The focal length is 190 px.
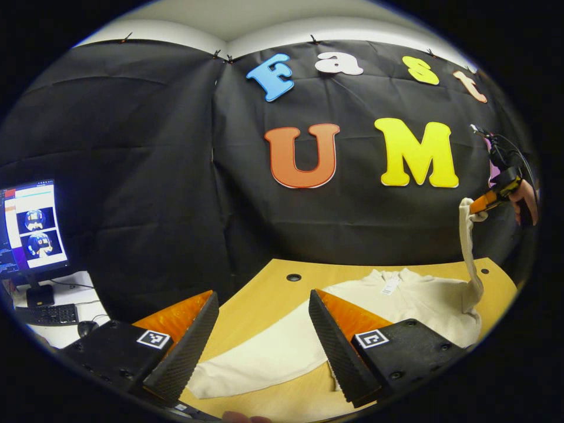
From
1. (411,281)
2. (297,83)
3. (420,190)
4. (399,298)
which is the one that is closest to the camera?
(399,298)

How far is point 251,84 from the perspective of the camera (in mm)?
718

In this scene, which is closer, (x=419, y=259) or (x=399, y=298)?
(x=399, y=298)

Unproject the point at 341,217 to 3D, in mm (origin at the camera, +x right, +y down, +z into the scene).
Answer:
(218, 23, 669)

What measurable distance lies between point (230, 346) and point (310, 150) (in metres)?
0.737

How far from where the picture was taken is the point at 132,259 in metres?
0.504

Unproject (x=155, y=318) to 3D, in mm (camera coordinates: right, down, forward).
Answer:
(-74, 72, 75)

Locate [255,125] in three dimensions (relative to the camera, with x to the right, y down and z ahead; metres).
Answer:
(-0.108, -0.428, 0.737)

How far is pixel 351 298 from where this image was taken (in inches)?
16.79

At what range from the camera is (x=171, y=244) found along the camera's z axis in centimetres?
62.3

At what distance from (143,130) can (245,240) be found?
0.690 meters

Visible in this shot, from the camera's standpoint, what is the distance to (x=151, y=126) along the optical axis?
0.530m

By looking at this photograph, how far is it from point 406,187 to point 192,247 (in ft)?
2.827

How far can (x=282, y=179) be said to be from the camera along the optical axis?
73.2 centimetres

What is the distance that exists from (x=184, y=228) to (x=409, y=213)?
2.799 ft

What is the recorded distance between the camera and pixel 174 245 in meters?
0.630

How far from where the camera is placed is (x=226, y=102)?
28.26 inches

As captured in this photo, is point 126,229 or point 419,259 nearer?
point 126,229

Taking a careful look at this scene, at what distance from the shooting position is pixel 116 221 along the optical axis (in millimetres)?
467

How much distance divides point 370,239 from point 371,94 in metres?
0.652

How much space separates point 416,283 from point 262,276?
50.9cm

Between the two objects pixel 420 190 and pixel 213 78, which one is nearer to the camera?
pixel 420 190

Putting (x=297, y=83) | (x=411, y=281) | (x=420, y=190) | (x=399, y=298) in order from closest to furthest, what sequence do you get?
(x=399, y=298) → (x=411, y=281) → (x=420, y=190) → (x=297, y=83)
